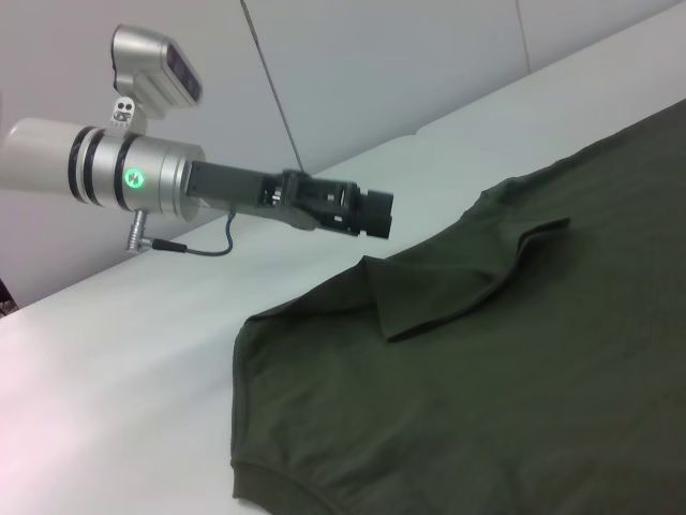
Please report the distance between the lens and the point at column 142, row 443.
44.5 cm.
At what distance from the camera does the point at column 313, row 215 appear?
43.7 cm.
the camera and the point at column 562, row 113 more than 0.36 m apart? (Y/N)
Y.
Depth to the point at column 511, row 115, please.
83.2 cm.
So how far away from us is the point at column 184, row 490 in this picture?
38.8 cm.
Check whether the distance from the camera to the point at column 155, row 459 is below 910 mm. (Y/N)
Y.
